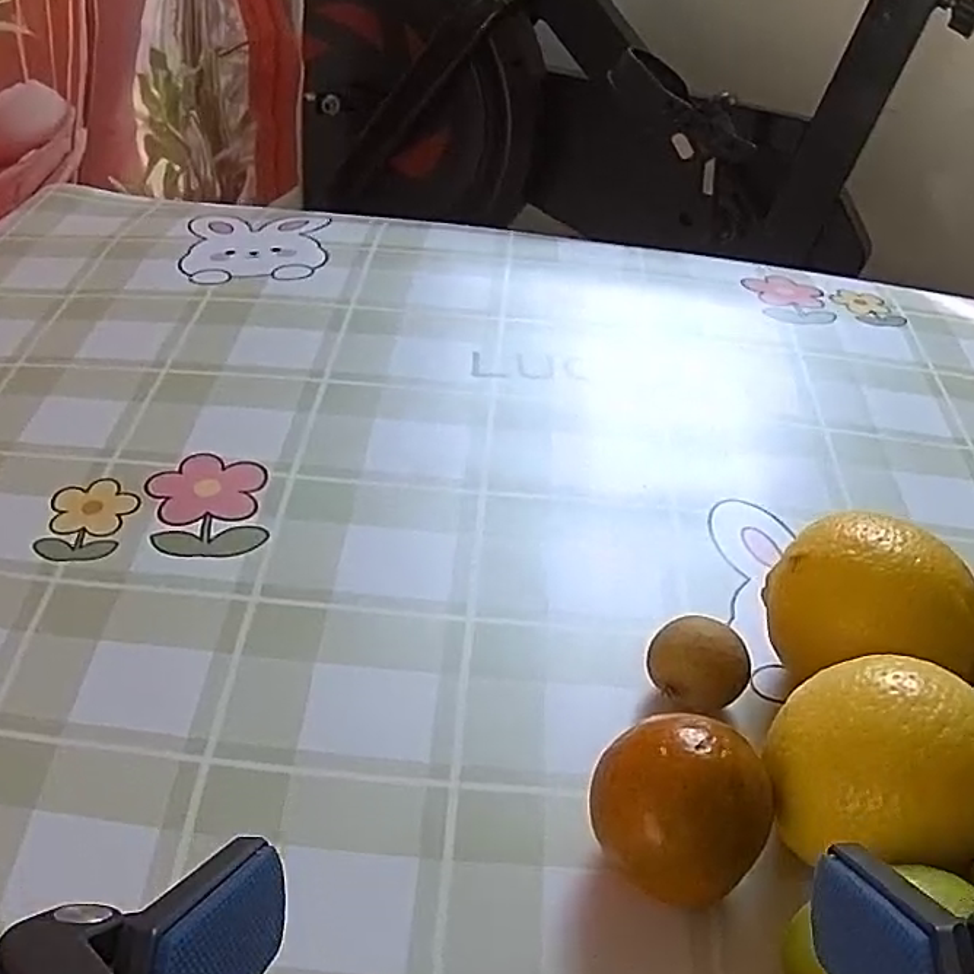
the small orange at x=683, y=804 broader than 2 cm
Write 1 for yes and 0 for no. 1
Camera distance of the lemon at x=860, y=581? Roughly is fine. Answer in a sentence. From the lens, the lemon at x=860, y=581 is about 27 cm away.
